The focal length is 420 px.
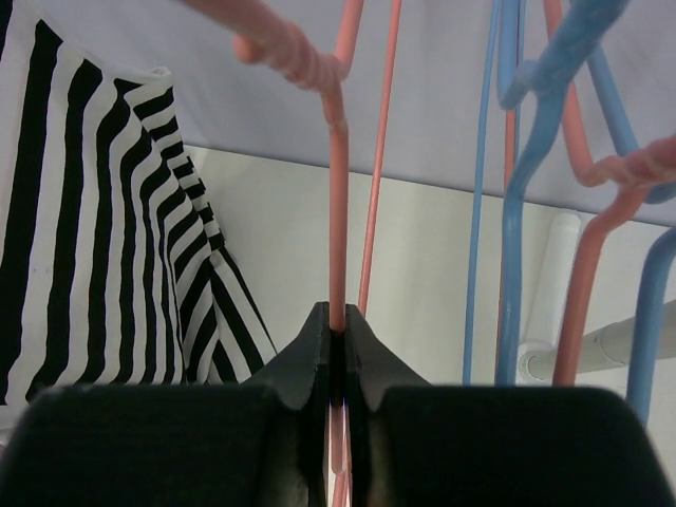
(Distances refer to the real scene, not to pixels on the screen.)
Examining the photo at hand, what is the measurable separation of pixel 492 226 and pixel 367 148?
0.186 metres

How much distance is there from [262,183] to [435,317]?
0.310 metres

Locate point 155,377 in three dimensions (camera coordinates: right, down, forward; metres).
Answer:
(-0.179, 0.115, 0.396)

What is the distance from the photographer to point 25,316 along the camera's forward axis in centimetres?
25.7

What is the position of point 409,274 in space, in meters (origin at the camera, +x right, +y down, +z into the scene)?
(0.085, 0.020, 0.523)

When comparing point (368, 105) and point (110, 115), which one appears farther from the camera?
point (368, 105)

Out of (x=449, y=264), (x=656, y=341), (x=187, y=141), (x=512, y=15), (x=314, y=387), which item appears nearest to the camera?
(x=314, y=387)

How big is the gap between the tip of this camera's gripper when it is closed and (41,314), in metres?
0.230

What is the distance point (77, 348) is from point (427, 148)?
15.27 inches

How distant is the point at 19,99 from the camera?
0.276 meters

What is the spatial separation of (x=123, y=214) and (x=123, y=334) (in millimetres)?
112

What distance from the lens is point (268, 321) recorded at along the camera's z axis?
53.8 centimetres

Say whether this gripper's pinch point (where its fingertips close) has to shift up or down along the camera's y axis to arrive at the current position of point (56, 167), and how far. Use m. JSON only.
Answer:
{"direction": "up", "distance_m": 0.086}

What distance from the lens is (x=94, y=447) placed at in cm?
3.0

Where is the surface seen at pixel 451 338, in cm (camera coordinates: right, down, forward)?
(13.0, 9.5, 49.0)

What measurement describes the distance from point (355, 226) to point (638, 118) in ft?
1.060

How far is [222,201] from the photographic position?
0.608 m

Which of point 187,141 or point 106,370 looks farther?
point 187,141

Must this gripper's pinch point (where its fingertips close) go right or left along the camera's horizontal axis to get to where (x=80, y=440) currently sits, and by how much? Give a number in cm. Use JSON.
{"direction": "left", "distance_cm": 1.8}

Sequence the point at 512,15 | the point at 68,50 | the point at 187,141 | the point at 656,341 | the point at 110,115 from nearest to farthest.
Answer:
the point at 656,341 → the point at 512,15 → the point at 68,50 → the point at 110,115 → the point at 187,141

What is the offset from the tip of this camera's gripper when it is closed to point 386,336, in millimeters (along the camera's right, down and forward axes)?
(55, 76, 355)

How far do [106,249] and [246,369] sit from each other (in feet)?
0.788

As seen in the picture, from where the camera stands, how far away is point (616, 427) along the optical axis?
31 millimetres

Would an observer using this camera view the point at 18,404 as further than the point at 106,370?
No

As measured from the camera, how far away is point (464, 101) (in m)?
0.378

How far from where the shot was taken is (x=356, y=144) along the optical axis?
0.503 m

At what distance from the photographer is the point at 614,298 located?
46.9 centimetres
